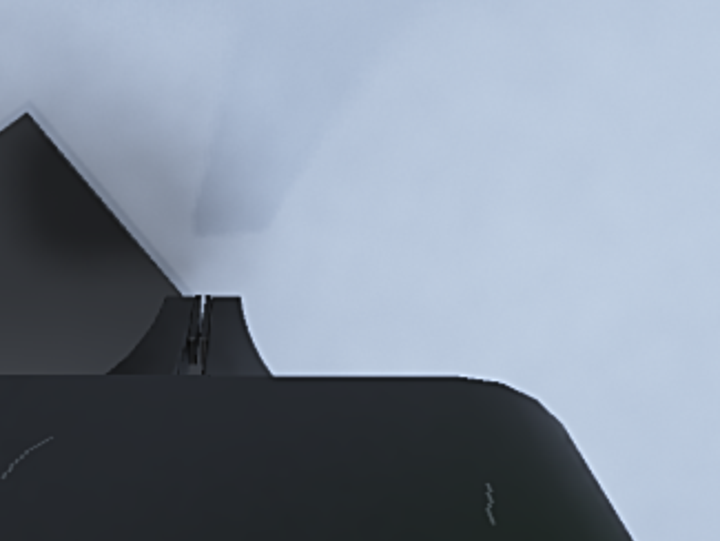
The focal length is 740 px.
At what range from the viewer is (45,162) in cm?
15.6

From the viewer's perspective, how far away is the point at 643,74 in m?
0.179

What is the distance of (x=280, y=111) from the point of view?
16.5cm

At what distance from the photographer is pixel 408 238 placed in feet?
0.610

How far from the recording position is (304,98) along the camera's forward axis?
16.5 cm

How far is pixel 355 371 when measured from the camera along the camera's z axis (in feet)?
0.656

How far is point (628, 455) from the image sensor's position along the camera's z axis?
0.230 m

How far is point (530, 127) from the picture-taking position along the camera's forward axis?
0.589ft

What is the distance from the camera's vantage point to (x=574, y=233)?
7.67 inches
